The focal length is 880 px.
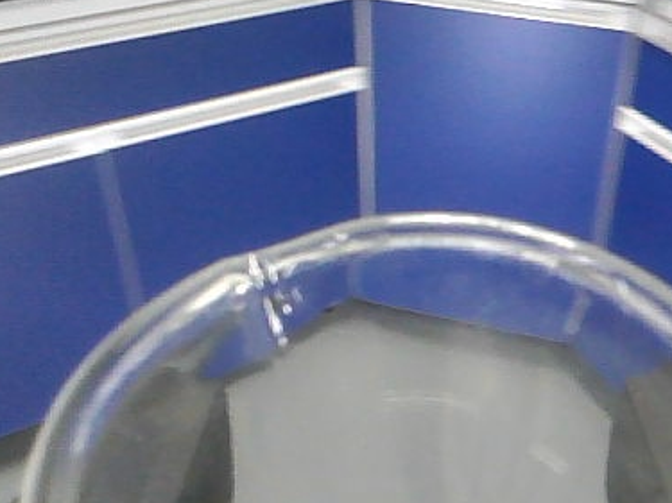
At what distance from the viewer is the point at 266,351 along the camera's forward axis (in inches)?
4.34

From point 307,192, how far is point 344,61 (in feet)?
0.713

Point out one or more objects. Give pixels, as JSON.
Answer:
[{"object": "beaker", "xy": [409, 469]}]

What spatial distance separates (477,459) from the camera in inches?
4.29

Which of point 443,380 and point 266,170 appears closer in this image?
point 443,380

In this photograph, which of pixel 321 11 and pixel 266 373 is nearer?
pixel 266 373

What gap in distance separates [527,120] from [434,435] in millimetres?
1215

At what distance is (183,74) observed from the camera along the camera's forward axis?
117.1cm

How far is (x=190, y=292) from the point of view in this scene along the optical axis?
105 millimetres

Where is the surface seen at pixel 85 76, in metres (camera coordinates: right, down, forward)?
(-0.304, -0.216, 1.114)

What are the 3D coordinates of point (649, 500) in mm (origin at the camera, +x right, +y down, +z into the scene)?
(35, 28, 97)

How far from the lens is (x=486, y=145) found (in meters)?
1.326

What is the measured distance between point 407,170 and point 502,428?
1300 mm

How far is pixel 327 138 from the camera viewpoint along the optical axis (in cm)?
133.5

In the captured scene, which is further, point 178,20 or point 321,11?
point 321,11

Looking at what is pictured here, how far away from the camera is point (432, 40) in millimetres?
1243

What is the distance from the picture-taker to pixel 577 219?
1.346m
